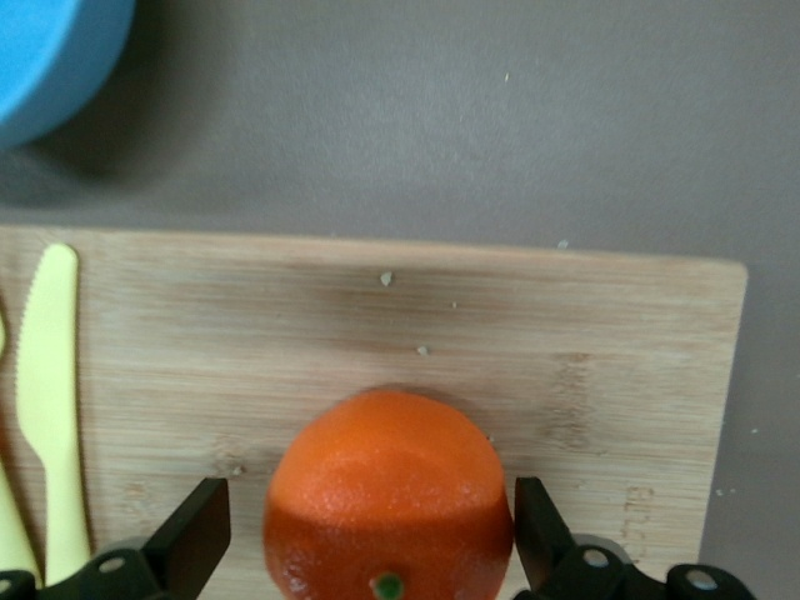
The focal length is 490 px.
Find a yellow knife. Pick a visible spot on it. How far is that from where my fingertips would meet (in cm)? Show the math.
Where the fingertips would meet: pixel (373, 488), depth ≈ 16.4 cm
Yellow knife: pixel (45, 353), depth ≈ 17.1 cm
Forward = object depth − fingertip depth = 17.1 − 16.4 = 0.7 cm
Right of the fingertips ≈ -11.7 cm
Down from the fingertips ≈ -4.5 cm
Total distance = √(forward² + right² + down²) = √(0.7² + (-11.7)² + (-4.5)²) = 12.6 cm
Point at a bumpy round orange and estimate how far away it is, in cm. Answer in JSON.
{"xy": [388, 506], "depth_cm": 12.3}
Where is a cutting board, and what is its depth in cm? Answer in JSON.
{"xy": [588, 361], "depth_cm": 17.1}
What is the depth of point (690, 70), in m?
0.166
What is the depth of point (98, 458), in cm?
18.0
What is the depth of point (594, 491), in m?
0.179
